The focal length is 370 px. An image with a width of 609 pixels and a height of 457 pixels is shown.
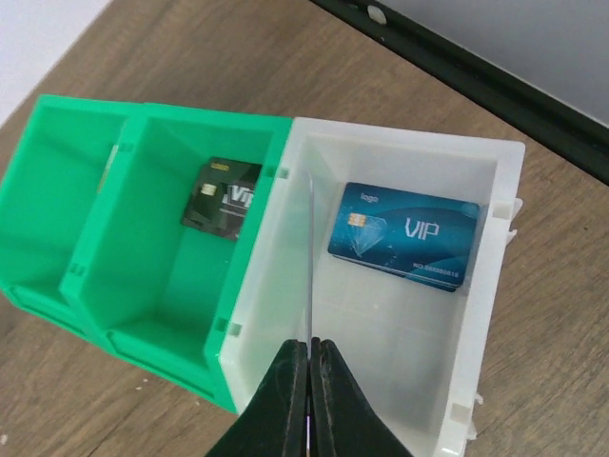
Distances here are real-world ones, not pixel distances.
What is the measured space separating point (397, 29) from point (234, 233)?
9.02 inches

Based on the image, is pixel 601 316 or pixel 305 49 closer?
pixel 601 316

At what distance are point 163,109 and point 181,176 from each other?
0.057 m

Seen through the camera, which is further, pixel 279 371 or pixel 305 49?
pixel 305 49

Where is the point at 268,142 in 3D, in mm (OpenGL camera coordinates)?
(-22, 56, -240)

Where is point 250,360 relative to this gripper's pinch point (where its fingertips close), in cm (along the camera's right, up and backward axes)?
(-3.0, -3.9, -11.0)

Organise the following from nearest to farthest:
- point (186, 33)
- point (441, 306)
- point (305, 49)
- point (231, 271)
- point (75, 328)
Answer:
point (231, 271), point (441, 306), point (75, 328), point (305, 49), point (186, 33)

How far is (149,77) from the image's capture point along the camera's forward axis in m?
0.388

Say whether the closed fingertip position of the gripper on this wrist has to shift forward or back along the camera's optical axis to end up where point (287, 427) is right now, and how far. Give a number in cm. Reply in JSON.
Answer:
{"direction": "back", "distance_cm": 3.7}

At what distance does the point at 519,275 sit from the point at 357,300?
10.2 centimetres

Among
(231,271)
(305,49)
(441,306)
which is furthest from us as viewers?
(305,49)

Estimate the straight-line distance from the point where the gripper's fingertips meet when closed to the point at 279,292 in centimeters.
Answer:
12.7

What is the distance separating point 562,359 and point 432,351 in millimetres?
71

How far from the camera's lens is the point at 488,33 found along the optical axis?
283 millimetres

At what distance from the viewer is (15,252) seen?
311mm

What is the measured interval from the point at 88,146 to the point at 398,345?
319mm

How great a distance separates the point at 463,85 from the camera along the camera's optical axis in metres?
0.286

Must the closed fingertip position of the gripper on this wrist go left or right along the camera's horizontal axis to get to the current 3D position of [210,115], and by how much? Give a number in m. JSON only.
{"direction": "left", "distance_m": 0.061}

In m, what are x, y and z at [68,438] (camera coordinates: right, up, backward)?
(-0.196, -0.176, -0.308)

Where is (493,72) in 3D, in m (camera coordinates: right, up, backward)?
(0.149, 0.121, -0.287)

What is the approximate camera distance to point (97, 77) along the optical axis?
41.8 cm

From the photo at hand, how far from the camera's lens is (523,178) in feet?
0.791

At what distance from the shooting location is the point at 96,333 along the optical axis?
10.27 inches

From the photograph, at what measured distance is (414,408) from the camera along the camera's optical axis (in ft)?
0.744

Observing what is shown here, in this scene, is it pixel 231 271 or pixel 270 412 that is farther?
pixel 231 271

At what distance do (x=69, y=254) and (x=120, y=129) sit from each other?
137 mm

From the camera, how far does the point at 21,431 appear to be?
1.070 ft
